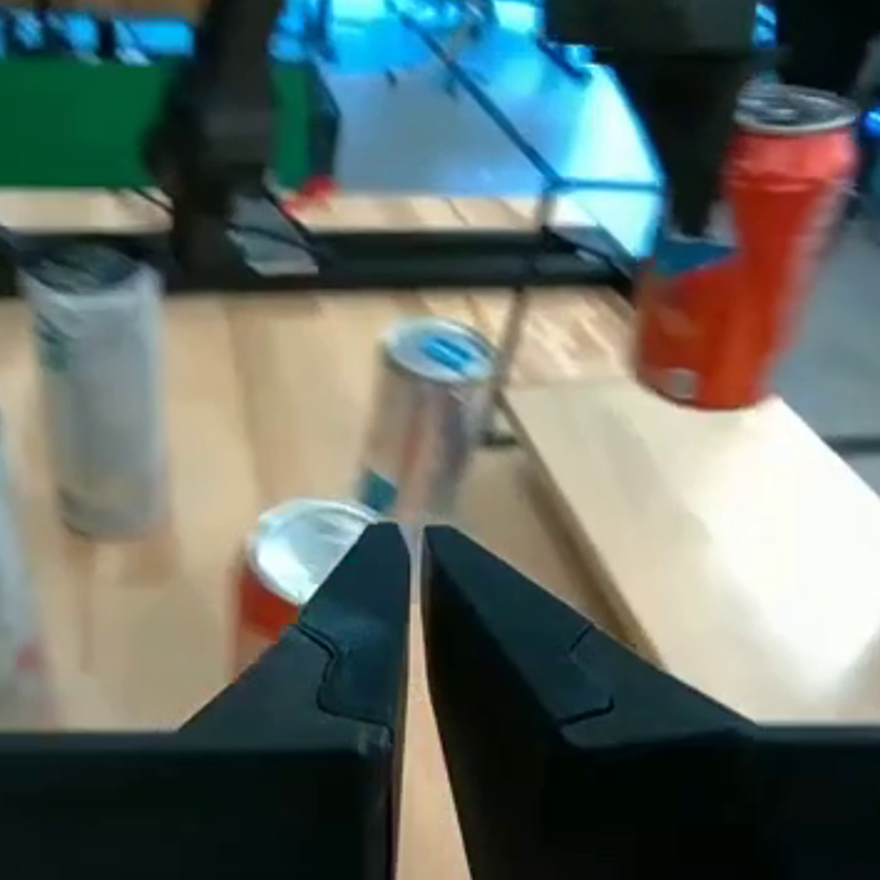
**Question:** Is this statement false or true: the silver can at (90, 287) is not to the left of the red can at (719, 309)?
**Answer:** false

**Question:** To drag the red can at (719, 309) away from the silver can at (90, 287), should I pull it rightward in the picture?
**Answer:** yes

